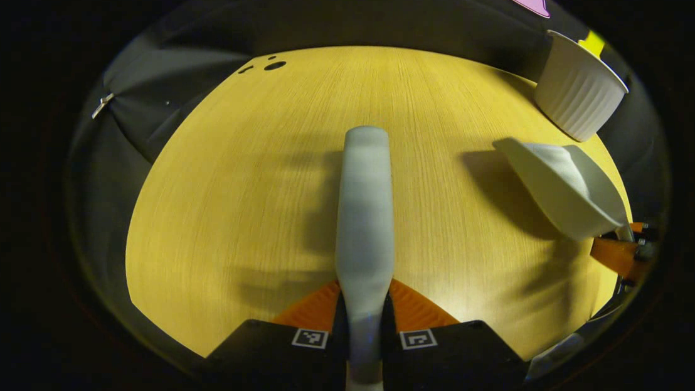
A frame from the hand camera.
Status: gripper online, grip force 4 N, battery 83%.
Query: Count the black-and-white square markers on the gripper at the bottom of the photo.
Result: Two markers.
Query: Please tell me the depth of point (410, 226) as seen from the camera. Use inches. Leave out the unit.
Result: 6.7
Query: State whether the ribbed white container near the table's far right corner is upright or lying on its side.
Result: The ribbed white container is standing upright, with a slight tilt in the view.
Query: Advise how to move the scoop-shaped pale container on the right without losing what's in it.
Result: Keep it level and move slowly.
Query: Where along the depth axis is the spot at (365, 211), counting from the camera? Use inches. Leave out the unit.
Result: 4.8
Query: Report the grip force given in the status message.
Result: 4 N
